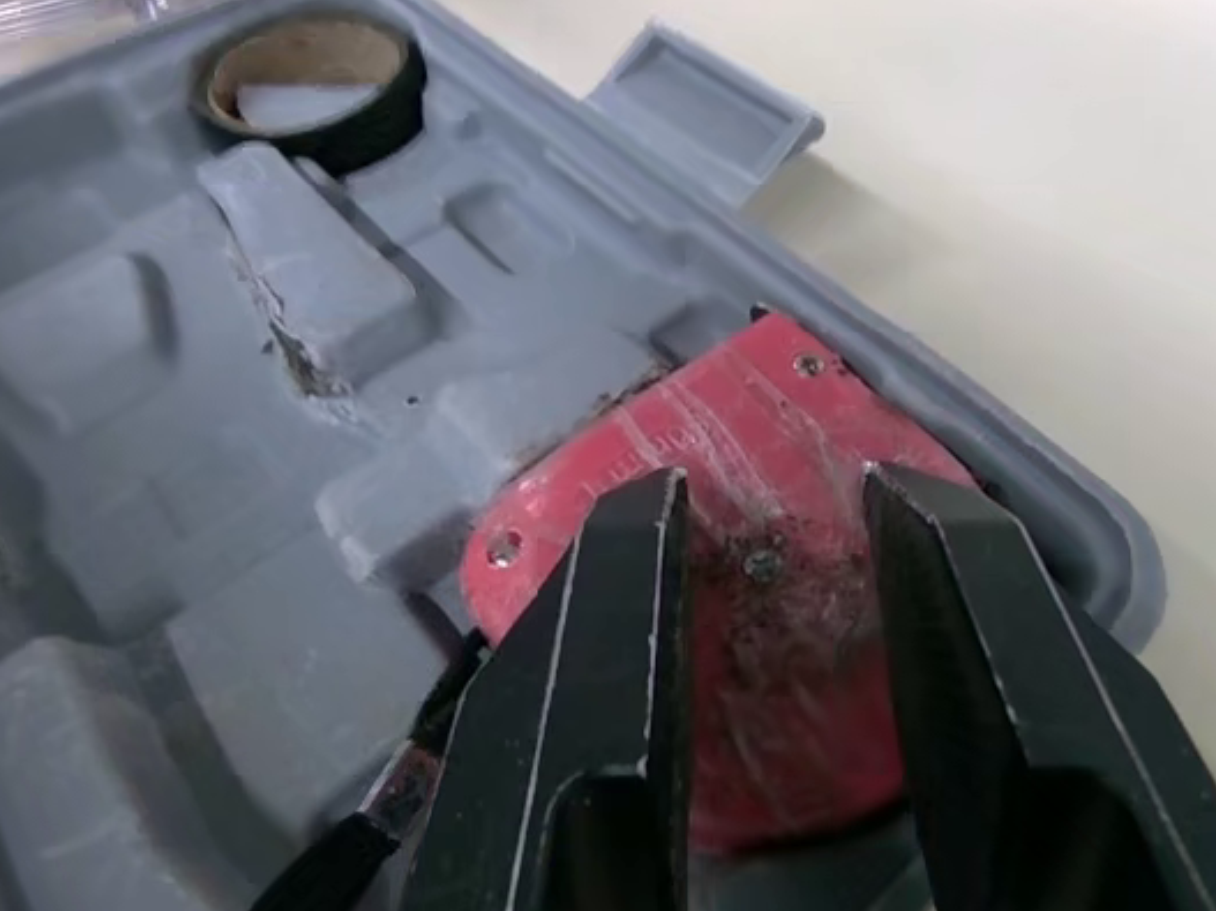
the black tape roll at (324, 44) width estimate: 4cm
